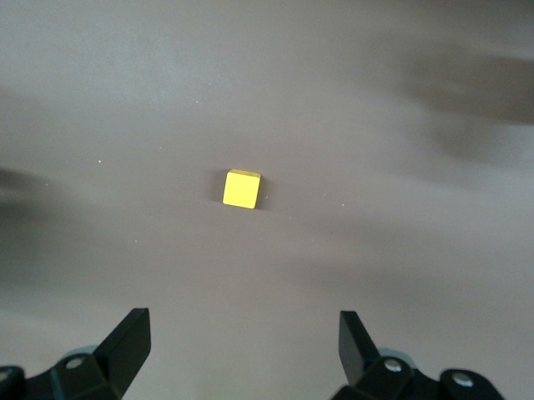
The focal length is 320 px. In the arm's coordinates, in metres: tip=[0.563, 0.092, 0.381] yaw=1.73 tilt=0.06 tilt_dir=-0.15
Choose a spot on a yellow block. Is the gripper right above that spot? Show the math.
Yellow block: at (242, 187)
Going straight down, the gripper lands at: (264, 196)
Error right in the image: about -0.033 m
Error up in the image: about 0.022 m
Image right, in the arm's axes = (cos(yaw), sin(yaw)) = (cos(1.73), sin(1.73)) = (-0.159, 0.987)
Image up, in the arm's axes = (-sin(yaw), cos(yaw)) = (-0.987, -0.159)
Move = error right * image right + error up * image up = -0.033 * (-0.159, 0.987) + 0.022 * (-0.987, -0.159) = (-0.016, -0.036) m
New position = tip + move = (0.563, 0.092) + (-0.016, -0.036) = (0.547, 0.056) m
Length of the move = sqrt((-0.016)^2 + (-0.036)^2) = 0.039 m
Lined up (within 0.02 m)? 0.039 >= 0.02, so no
